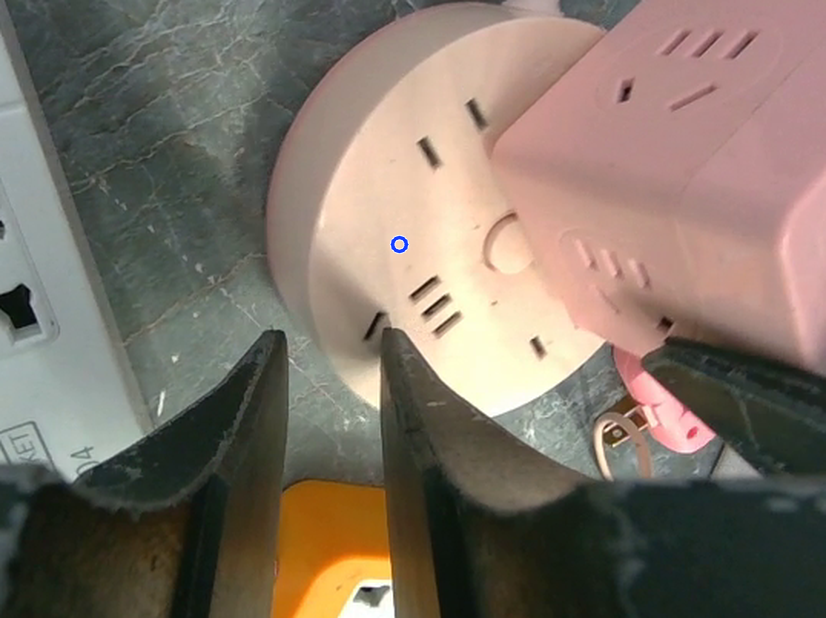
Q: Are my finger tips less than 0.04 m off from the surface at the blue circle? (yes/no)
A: yes
